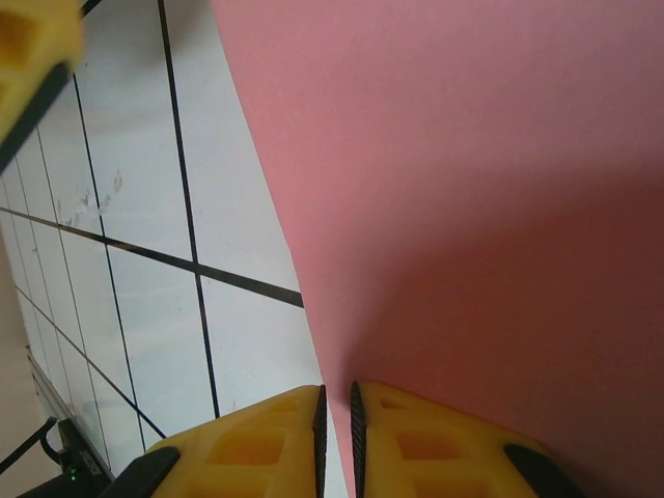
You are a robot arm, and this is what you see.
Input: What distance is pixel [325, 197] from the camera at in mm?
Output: about 89 millimetres
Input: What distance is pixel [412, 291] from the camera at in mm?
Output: about 77 millimetres
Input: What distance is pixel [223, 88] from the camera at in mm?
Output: about 110 millimetres
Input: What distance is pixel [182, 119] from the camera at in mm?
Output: about 129 millimetres
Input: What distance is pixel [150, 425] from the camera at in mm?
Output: about 224 millimetres
